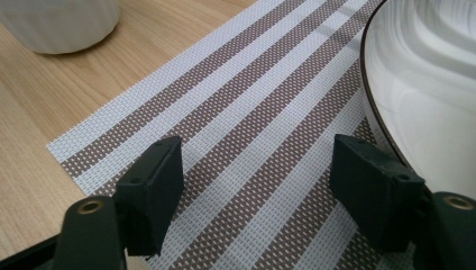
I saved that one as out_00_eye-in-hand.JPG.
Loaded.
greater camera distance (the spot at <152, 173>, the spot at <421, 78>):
the spot at <421, 78>
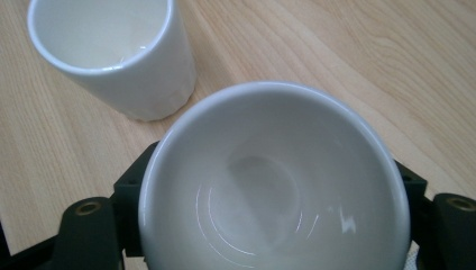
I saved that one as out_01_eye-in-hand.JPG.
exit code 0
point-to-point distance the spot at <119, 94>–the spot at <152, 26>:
5.5 cm
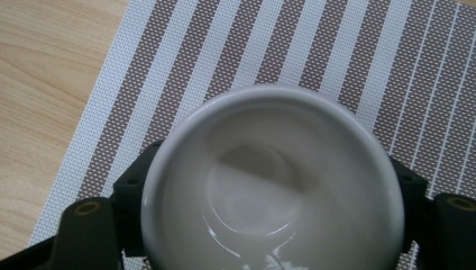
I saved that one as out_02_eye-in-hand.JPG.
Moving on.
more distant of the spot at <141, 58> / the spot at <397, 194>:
the spot at <141, 58>
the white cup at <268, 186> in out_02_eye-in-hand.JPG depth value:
9.9 cm
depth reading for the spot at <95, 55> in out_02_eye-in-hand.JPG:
13.4 cm
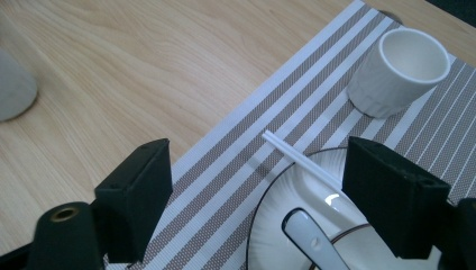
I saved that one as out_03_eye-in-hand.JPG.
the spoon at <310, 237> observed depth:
13.0 cm
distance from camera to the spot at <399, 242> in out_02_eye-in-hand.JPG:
6.7 cm
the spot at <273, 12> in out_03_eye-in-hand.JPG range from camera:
32.1 cm
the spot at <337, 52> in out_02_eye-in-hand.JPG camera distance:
13.4 cm
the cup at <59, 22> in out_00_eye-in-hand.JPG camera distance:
12.7 cm
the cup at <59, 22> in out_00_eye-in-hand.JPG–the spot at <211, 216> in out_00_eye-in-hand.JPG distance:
12.8 cm
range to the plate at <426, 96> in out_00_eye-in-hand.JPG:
12.7 cm
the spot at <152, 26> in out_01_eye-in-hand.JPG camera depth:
14.4 cm
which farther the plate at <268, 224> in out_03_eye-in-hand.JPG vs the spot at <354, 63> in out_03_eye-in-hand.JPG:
the spot at <354, 63> in out_03_eye-in-hand.JPG
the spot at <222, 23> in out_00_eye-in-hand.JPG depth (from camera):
16.3 cm
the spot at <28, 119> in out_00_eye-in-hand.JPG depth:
12.3 cm
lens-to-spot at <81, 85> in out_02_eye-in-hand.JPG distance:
13.3 cm
